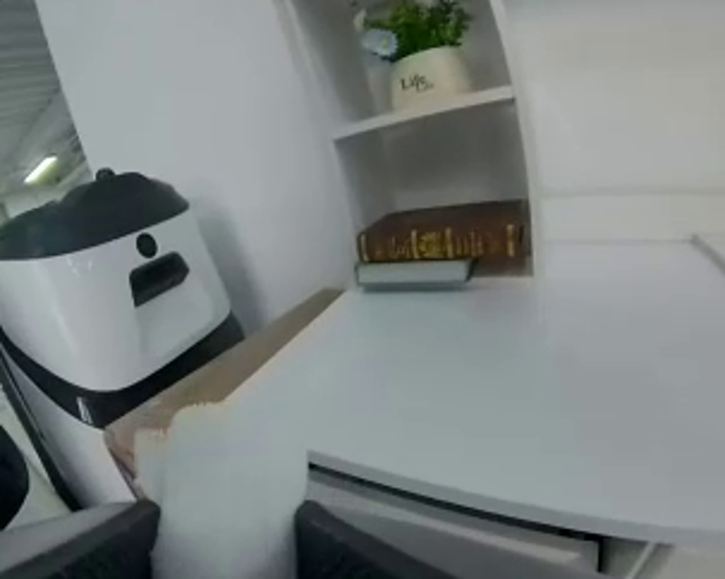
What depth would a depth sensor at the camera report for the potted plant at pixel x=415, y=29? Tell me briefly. Somewhere near 48.1 centimetres.
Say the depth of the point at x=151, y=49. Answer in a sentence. The camera is 82.2 centimetres from the point at x=151, y=49.
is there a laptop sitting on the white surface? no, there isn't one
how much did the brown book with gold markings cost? i can't tell its price from a photo.
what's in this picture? a gripper's dark fingers are around something white and fuzzy by a white tabletop, with a black and white appliance to the left and shelves holding books and a potted plant behind.
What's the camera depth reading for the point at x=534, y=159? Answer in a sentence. The depth is 45.9 centimetres.
